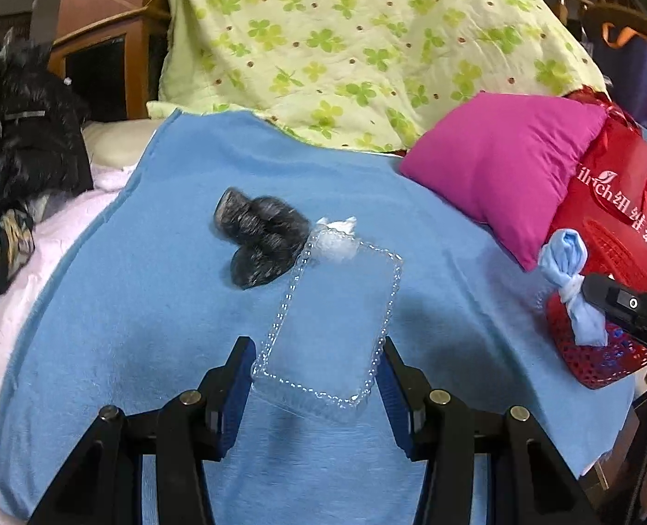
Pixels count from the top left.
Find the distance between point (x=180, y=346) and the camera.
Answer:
roughly 8 in
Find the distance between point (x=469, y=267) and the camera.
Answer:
roughly 14 in
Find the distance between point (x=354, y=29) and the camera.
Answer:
roughly 29 in
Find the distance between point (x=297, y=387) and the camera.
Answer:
roughly 4 in
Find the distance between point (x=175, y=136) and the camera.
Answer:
roughly 20 in
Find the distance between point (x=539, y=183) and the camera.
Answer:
roughly 14 in
